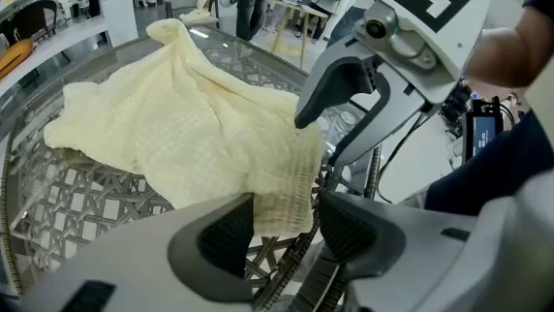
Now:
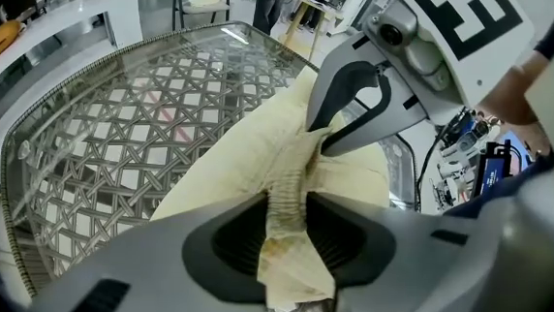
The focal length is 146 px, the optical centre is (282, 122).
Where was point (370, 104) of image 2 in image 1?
[370, 101]
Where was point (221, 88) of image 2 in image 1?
hidden
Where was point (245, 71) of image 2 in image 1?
hidden
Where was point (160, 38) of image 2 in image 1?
[132, 41]
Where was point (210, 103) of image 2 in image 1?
hidden
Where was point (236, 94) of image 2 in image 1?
hidden
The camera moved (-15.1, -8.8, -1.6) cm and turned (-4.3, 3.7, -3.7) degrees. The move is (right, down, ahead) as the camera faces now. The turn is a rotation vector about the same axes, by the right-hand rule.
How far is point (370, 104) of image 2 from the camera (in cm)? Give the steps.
Match in image 1: (370, 101)
Lens distortion: too large to triangulate
Depth by eye ≈ 190.3 cm
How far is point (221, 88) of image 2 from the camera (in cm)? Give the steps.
Match in image 1: hidden, so can't triangulate
Depth by eye ≈ 22.5 cm
